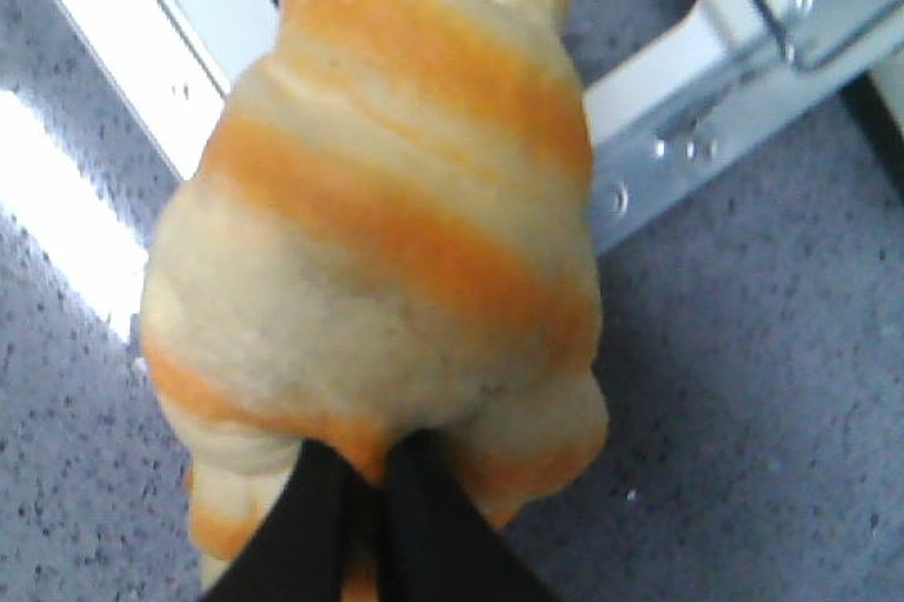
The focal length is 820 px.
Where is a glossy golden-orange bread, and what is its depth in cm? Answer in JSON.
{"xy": [372, 270], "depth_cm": 10.2}
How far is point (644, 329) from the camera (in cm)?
24.1
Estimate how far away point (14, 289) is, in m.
0.219
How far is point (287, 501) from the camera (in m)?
0.092
